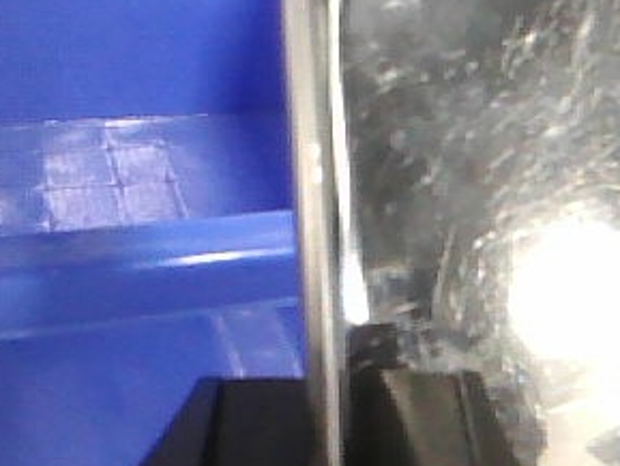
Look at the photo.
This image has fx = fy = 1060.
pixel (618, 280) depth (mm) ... 164
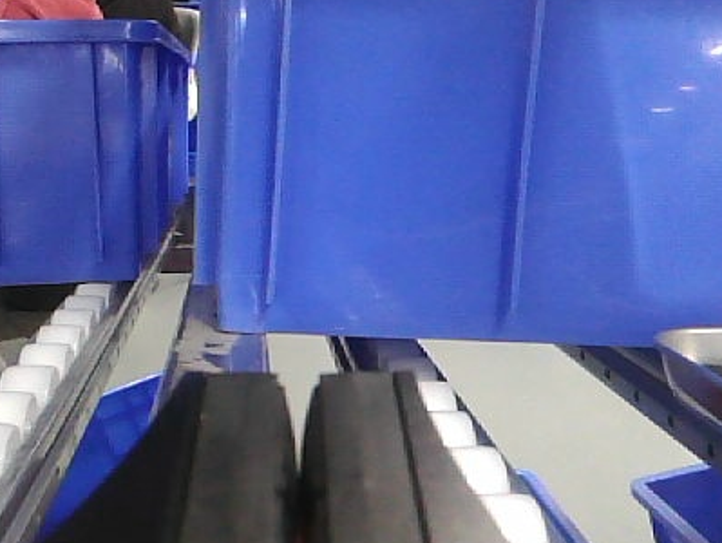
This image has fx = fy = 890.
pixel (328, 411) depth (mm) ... 98
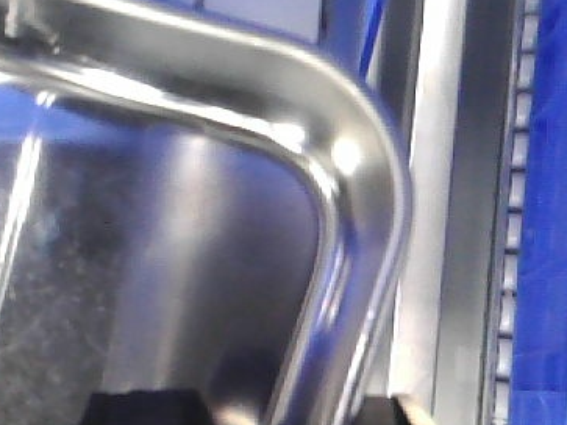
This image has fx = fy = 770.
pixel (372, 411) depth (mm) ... 117
